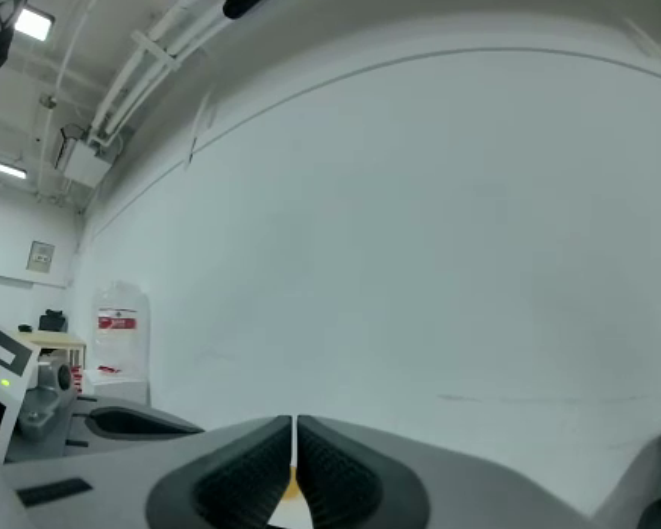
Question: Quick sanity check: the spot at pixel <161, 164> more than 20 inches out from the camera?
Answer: Yes.

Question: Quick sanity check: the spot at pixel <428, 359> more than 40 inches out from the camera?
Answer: No.

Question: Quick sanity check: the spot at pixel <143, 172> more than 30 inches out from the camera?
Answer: Yes.

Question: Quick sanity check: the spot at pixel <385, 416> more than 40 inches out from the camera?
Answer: No.

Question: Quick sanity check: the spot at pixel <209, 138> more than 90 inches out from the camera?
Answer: No.

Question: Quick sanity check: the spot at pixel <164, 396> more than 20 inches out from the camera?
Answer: Yes.

